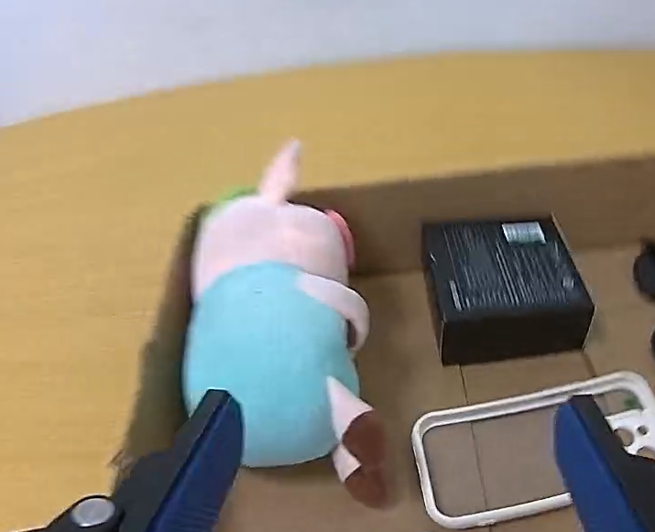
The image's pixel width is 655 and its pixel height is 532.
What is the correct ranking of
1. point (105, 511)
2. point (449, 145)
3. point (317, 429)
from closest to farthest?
1. point (105, 511)
2. point (317, 429)
3. point (449, 145)

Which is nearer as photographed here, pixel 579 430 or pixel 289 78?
pixel 579 430

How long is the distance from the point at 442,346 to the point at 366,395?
0.056 metres

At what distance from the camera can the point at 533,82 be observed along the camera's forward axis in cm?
68.2

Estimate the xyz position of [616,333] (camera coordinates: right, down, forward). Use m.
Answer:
(0.196, 0.048, 0.348)

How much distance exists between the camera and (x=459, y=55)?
77.5 cm

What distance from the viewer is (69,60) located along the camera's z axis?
76.9 centimetres

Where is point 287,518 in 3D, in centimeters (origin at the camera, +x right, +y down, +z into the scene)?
(-2.5, 13.8, 28.8)

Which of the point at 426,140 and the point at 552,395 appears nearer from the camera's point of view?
the point at 552,395

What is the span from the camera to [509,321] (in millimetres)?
328

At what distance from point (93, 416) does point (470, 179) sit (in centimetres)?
31.4

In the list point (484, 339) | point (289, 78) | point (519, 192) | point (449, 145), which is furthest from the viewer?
point (289, 78)

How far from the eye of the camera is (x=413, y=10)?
0.747 m

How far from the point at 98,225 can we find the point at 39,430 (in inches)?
9.70

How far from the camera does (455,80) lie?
708 mm

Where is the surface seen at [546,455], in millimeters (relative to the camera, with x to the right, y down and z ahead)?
(122, 110, 292)

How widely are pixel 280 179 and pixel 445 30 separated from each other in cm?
55.0

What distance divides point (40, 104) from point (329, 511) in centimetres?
80.6

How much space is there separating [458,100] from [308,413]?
50.4cm

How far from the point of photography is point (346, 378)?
10.82 inches

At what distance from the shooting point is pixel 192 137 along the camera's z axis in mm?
663

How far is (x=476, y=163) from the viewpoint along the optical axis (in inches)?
21.26

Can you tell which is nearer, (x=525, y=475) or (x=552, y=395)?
(x=525, y=475)
